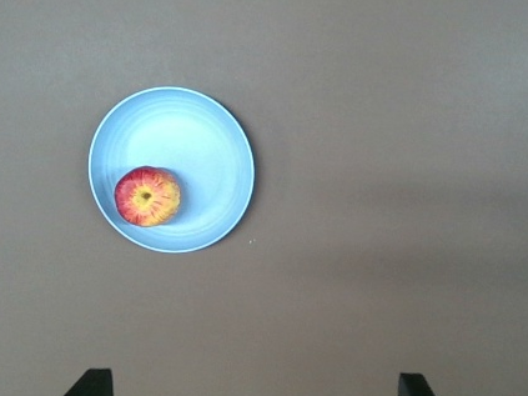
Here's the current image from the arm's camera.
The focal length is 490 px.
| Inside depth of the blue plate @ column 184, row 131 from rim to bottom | 2.0 centimetres |
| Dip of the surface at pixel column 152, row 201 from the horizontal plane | 7 degrees |
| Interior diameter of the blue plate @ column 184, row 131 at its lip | 18.7 centimetres |
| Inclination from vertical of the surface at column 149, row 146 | 89 degrees |
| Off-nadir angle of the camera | 9 degrees |
